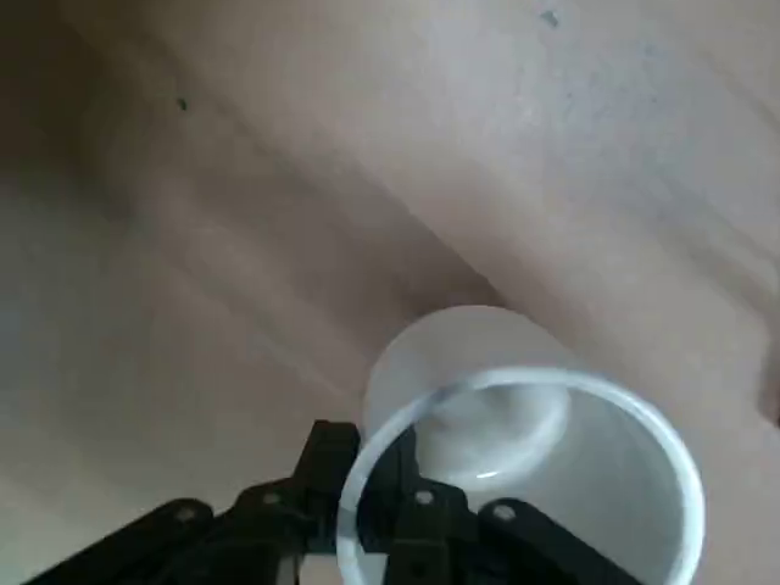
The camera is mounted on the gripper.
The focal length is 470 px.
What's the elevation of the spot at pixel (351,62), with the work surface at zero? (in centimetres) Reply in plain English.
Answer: Its height is 0 cm.
